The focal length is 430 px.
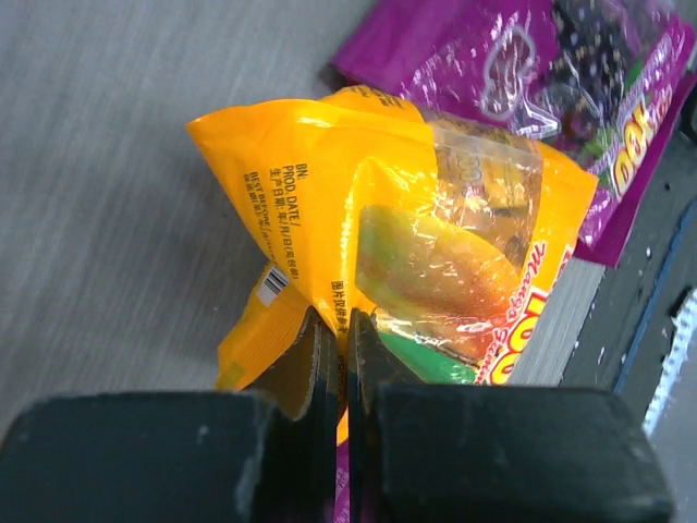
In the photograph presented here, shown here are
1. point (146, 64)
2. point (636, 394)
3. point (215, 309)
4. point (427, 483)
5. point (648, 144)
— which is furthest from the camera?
point (636, 394)

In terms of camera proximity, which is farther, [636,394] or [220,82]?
[636,394]

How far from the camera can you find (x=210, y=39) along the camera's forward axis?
19.4cm

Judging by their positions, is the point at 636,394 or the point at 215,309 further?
the point at 636,394

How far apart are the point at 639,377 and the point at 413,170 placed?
0.335 meters

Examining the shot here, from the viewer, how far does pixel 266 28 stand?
20.2 centimetres

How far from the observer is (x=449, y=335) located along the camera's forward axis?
6.01 inches

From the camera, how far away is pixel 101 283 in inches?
7.55

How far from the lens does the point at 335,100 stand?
0.123 m

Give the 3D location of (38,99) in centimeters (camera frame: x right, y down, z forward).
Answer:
(-12.7, -6.7, 17.3)

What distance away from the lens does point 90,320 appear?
0.631 ft

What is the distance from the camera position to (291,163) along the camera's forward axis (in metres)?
0.113

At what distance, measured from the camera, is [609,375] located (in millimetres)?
334

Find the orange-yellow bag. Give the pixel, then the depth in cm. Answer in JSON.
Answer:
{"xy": [414, 218], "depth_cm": 12.8}

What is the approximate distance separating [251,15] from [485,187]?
142 mm

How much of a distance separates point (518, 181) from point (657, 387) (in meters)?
0.321

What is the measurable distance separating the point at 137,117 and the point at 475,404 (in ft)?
0.656

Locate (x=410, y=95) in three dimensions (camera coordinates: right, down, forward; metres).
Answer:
(0.027, -0.075, 0.191)
